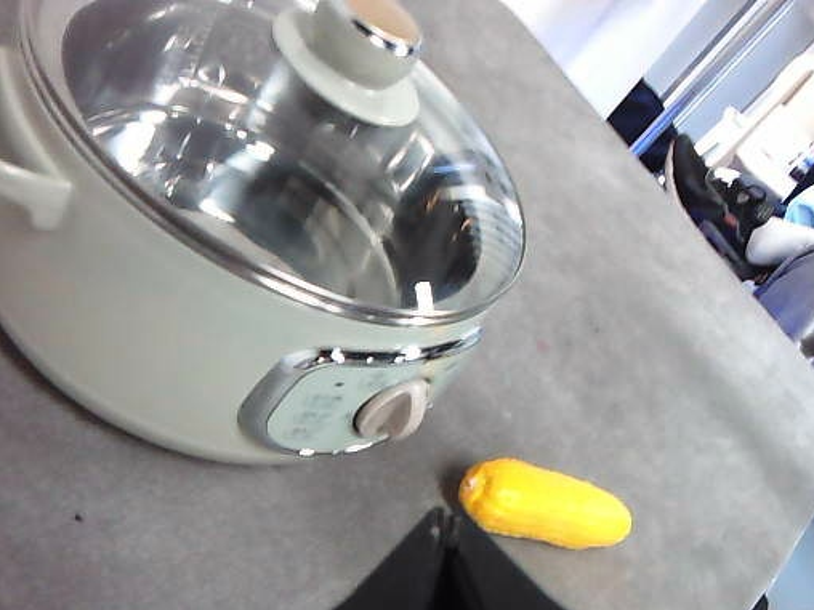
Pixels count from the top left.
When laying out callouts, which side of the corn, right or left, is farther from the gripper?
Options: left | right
right
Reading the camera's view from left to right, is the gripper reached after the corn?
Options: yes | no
no
